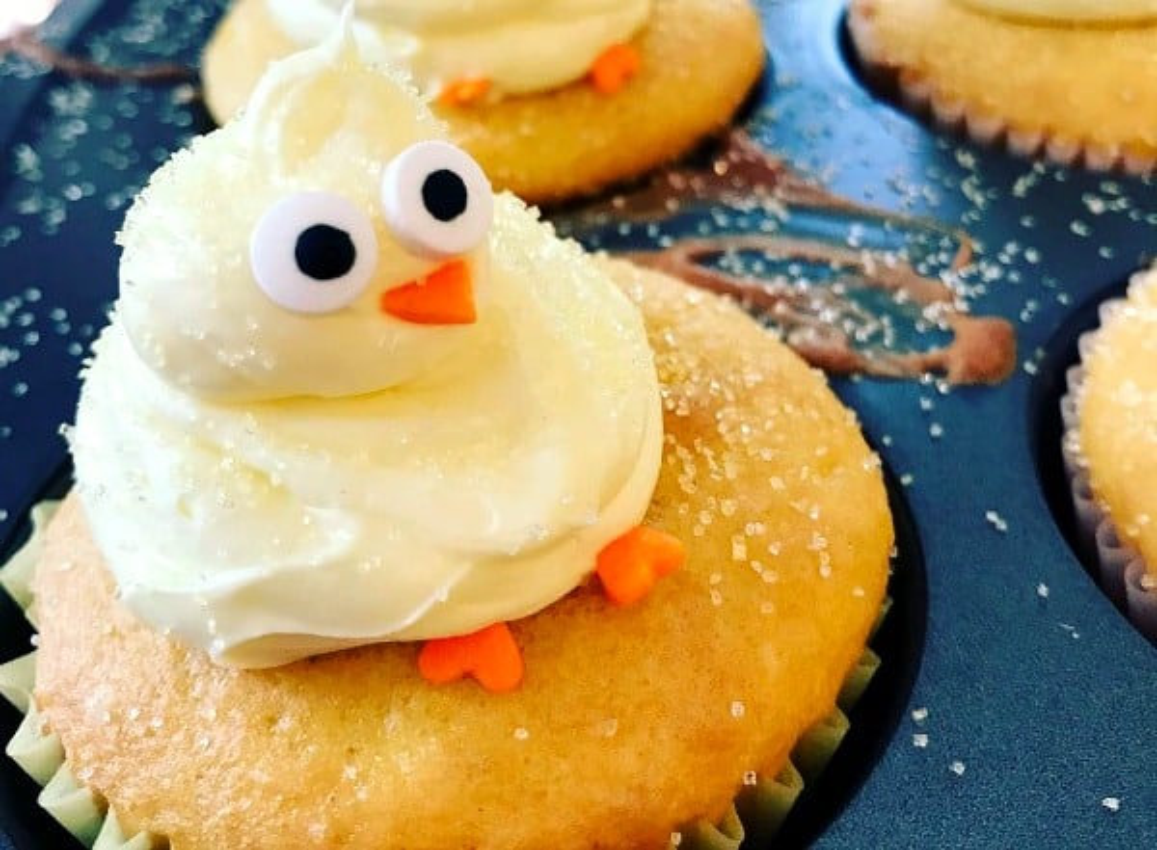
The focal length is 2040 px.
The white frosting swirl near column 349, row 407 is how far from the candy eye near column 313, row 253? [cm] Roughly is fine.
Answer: 2 centimeters
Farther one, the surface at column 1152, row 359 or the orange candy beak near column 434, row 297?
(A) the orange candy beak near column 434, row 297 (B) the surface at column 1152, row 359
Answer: (B) the surface at column 1152, row 359
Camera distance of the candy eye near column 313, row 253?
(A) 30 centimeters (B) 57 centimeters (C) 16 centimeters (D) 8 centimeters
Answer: (C) 16 centimeters
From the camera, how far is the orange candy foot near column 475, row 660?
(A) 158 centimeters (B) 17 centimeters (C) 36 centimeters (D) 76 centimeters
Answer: (B) 17 centimeters
